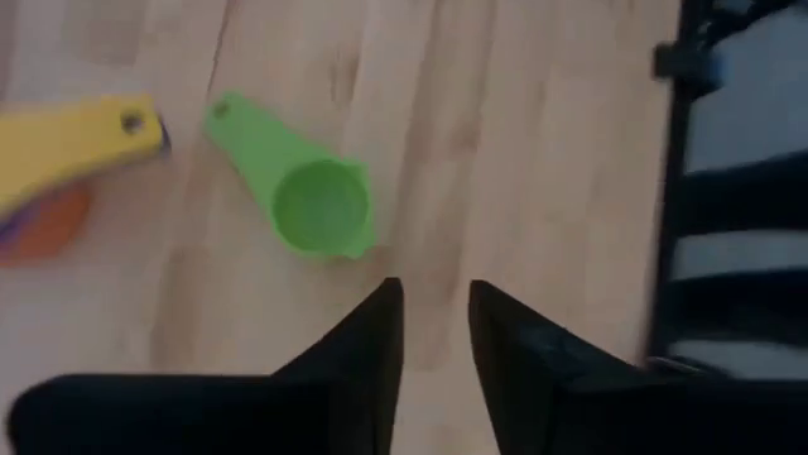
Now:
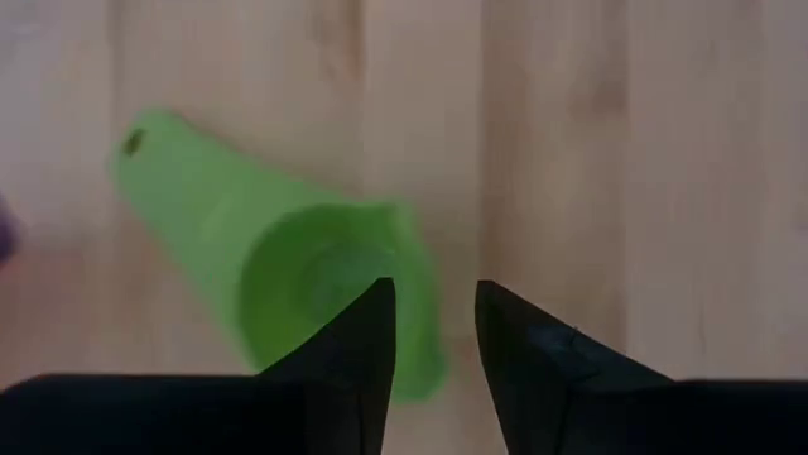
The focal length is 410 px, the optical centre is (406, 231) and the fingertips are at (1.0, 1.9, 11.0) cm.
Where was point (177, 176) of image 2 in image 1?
[248, 138]
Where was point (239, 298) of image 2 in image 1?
[277, 205]
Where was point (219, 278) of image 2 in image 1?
[268, 194]
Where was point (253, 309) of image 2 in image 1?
[281, 213]
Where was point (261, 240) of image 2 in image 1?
[294, 178]
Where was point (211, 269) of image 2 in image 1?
[264, 189]
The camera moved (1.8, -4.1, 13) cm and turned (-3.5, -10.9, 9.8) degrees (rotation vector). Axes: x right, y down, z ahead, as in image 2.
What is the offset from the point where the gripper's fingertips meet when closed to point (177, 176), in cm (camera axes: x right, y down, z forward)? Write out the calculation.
In image 1: (248, 138)
Lens distortion: small
With the camera's turn undone = (248, 138) rotated by (3.5, 10.9, -9.8) degrees = (316, 138)
Disparity in x = 316 − 177 = 139 px
Pixels from centre = 316 − 406 = -90 px
Depth = (focal length × move right − pixels from centre × move ahead) ÷ disparity = (410 × 1.8 − (-90) × 13) ÷ 139 = (738 − (-1170)) ÷ 139 = 1908 ÷ 139 = 13.7 cm
Right of the camera = (x − centre x) × depth ÷ focal length = (177 − 406) × 13.7 ÷ 410 = -7.7 cm
Down from the camera = (y − centre y) × depth ÷ focal length = (176 − 231) × 13.7 ÷ 410 = -1.8 cm
Offset = (right, down, depth) − fingertips = (-7.7, -1.8, 13.7) − (1.0, 1.9, 11.0) = (-8.7, -3.7, 2.7) cm
Between the fingers? no
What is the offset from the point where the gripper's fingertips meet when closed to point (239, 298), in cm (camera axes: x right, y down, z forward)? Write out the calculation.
In image 1: (277, 205)
Lens distortion: small
With the camera's turn undone = (277, 205) rotated by (3.5, 10.9, -9.8) degrees = (354, 196)
Disparity in x = 354 − 239 = 115 px
Pixels from centre = 354 − 406 = -52 px
Depth = (focal length × move right − pixels from centre × move ahead) ÷ disparity = (410 × 1.8 − (-52) × 13) ÷ 115 = (738 − (-676)) ÷ 115 = 1414 ÷ 115 = 12.3 cm
Right of the camera = (x − centre x) × depth ÷ focal length = (239 − 406) × 12.3 ÷ 410 = -5.0 cm
Down from the camera = (y − centre y) × depth ÷ focal length = (298 − 231) × 12.3 ÷ 410 = 2.0 cm
Offset = (right, down, depth) − fingertips = (-5.0, 2.0, 12.3) − (1.0, 1.9, 11.0) = (-6.0, 0.1, 1.3) cm
Between the fingers? no
